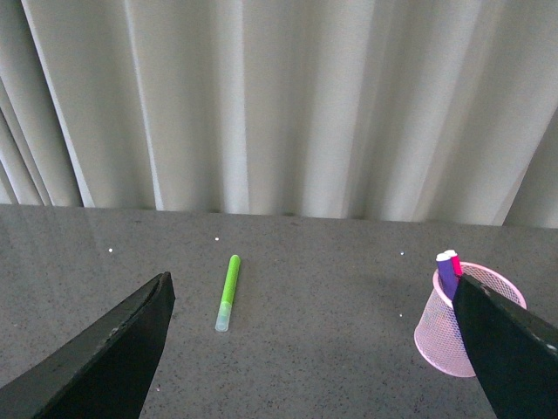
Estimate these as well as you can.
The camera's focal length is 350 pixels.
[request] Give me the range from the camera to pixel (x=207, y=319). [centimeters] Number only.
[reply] 44.1
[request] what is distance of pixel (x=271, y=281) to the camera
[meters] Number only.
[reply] 0.504
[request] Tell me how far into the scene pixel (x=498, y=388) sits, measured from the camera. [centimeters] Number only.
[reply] 8.3
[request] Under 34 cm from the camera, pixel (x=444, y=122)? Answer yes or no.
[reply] No.
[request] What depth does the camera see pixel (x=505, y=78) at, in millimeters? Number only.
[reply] 543
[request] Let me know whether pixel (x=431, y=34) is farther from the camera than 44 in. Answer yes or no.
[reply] No.
